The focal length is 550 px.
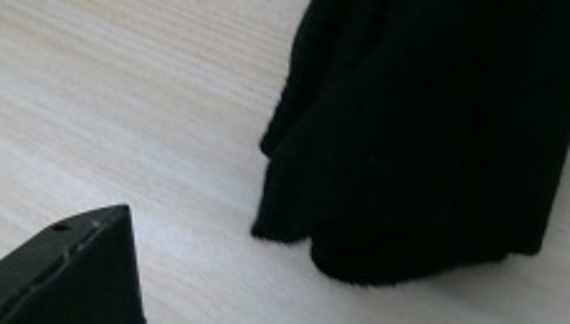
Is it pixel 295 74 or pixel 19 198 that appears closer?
pixel 295 74

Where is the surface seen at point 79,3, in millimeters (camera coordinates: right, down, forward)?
(-64, -50, 186)

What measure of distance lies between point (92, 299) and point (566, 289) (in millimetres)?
122

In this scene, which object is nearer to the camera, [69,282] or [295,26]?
[69,282]

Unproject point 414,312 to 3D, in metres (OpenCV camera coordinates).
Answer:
(0.037, 0.043, 0.152)

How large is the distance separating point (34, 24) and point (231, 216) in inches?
3.57

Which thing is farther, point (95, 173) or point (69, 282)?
point (95, 173)

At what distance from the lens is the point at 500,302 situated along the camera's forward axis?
0.478 feet

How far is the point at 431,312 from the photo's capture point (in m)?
0.150

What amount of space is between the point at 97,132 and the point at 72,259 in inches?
4.41

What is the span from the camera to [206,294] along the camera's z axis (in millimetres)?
168

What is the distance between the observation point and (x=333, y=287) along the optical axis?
158 mm

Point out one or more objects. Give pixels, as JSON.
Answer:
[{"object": "folded black cloth", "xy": [447, 77]}]

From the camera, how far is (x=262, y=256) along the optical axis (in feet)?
0.540

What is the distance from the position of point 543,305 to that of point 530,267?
11 mm

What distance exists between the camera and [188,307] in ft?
0.555

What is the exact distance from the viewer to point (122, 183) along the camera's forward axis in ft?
0.584

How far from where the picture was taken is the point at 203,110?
17.3 centimetres
